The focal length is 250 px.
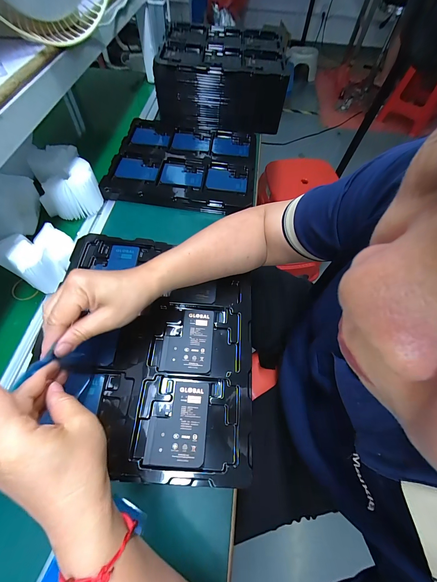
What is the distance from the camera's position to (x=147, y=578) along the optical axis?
193 millimetres

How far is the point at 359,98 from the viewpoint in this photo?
178.4cm

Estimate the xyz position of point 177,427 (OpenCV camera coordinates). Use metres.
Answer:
(-0.048, 0.160, 0.294)

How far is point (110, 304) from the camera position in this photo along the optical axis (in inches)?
9.82

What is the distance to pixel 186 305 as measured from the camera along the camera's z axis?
1.200ft

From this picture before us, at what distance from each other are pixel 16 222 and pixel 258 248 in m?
0.444

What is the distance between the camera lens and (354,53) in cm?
163.2

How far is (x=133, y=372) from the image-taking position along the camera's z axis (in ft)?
1.263

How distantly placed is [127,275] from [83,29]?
404 millimetres

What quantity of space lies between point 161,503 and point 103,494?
0.518 feet

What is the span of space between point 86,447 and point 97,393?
12.5cm

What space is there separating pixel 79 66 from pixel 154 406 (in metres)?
0.555

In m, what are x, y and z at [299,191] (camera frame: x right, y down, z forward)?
(0.375, -0.461, 1.158)

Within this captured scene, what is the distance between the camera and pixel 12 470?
0.165 meters

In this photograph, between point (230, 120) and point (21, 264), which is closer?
point (21, 264)

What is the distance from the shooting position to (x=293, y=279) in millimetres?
489

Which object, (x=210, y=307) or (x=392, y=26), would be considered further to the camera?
(x=392, y=26)

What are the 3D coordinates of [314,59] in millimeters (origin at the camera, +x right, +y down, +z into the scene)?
(741, -1792, 1942)

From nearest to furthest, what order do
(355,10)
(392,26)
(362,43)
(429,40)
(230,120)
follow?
(230,120), (429,40), (392,26), (362,43), (355,10)

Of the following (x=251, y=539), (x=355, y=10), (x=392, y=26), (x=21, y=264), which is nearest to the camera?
(x=21, y=264)

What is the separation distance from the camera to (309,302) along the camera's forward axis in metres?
0.498

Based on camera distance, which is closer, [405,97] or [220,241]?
[220,241]
